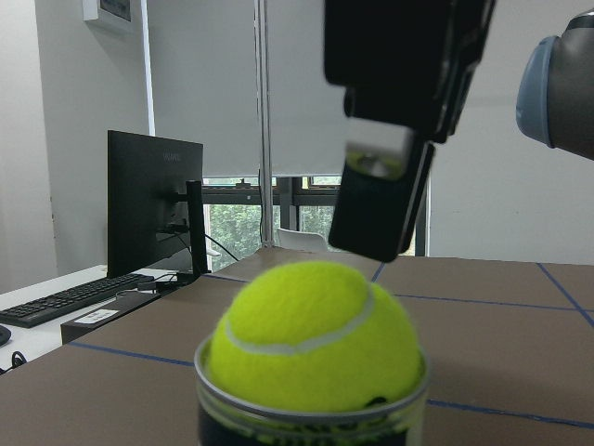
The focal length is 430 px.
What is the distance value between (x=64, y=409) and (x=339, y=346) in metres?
0.482

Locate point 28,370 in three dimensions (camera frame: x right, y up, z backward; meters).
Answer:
(-0.367, -0.198, -0.586)

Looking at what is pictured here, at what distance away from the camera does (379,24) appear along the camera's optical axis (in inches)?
5.30

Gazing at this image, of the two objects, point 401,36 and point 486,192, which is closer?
point 401,36

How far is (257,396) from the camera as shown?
0.443ft

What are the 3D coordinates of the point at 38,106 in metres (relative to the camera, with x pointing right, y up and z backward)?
(-1.225, 0.561, -2.035)

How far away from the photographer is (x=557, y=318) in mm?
759

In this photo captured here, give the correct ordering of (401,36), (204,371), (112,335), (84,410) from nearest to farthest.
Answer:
(401,36) < (204,371) < (84,410) < (112,335)

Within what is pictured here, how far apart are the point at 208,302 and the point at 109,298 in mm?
529

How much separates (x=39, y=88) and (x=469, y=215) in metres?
2.208

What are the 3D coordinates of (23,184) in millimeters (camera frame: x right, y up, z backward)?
(-1344, 199, -2113)

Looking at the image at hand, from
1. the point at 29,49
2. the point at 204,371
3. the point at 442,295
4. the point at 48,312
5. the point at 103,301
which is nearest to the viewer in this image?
the point at 204,371

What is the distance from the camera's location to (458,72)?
17.2 centimetres

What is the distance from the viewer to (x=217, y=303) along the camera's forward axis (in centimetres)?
85.9

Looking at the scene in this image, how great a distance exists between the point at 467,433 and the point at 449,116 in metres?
0.381

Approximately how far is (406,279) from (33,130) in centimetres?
193.4

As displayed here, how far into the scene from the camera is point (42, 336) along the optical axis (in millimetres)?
958

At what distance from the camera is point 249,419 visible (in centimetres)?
13.5

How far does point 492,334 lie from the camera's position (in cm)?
69.6

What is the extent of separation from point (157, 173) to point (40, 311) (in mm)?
450

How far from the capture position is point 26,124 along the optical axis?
2.066 m

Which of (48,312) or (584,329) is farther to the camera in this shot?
(48,312)

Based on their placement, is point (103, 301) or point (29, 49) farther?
point (29, 49)
